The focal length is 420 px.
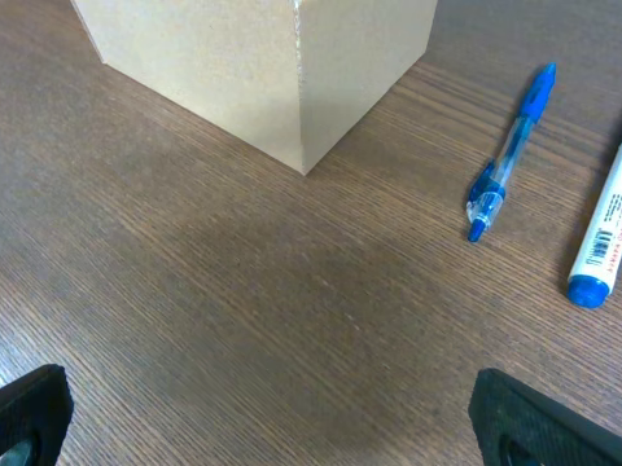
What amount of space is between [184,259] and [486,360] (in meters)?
0.149

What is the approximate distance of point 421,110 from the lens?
266 millimetres

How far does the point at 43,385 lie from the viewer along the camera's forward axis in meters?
0.079

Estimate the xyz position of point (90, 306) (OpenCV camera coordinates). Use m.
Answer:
(-0.112, 0.037, 0.203)

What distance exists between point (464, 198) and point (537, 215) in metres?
0.036

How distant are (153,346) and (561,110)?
0.266 m

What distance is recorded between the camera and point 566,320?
0.196 meters

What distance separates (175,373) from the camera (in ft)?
0.607

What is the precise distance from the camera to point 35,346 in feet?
0.630

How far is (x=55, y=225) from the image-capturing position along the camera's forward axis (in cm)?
22.8

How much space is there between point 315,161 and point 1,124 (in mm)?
223

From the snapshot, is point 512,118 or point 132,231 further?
point 512,118

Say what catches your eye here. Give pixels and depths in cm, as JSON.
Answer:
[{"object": "blue marker", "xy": [621, 201], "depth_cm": 21.0}]

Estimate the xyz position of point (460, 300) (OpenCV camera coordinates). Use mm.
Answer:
(68, 31, 201)

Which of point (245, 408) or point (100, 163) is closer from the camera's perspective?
point (245, 408)

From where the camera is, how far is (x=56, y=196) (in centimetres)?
23.9

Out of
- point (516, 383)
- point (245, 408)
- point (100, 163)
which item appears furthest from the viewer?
point (100, 163)

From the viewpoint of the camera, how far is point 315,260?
0.214 metres
